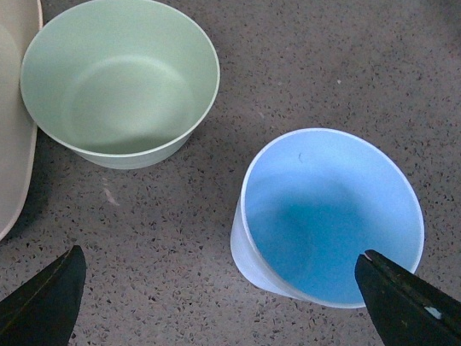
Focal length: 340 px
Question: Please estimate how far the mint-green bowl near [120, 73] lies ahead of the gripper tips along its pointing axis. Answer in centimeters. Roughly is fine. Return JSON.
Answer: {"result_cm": 19}

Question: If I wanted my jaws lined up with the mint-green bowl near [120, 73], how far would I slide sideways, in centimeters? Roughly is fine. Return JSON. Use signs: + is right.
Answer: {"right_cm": -6}

